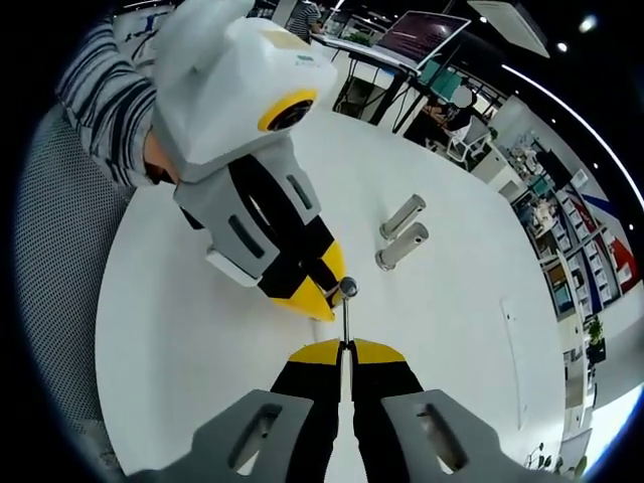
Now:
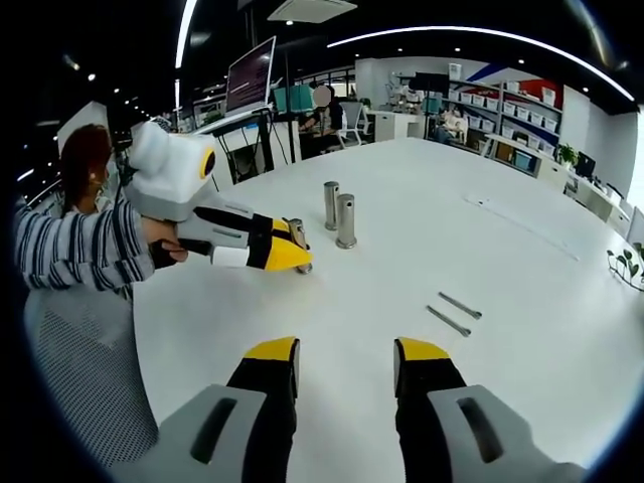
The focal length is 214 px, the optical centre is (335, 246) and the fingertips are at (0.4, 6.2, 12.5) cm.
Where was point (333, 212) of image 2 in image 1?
[398, 224]
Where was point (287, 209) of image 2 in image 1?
[361, 179]
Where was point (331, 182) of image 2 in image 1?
[419, 198]
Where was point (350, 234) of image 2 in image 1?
[395, 259]
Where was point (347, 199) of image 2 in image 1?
[420, 235]
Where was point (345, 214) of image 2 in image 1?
[408, 243]
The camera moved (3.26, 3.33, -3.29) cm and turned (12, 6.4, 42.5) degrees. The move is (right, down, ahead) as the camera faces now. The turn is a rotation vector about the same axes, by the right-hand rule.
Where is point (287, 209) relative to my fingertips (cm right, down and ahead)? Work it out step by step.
Match in image 1: (361, 179)
Lens distortion: too large to triangulate
Estimated depth ≈ 34.7 cm
Right of the camera ≈ -8.0 cm
Down from the camera ≈ -6.2 cm
Offset = (right, down, depth) - fingertips = (-8.0, -6.2, 34.7) - (0.4, 6.2, 12.5) = (-8.4, -12.4, 22.2) cm
Between the fingers? no
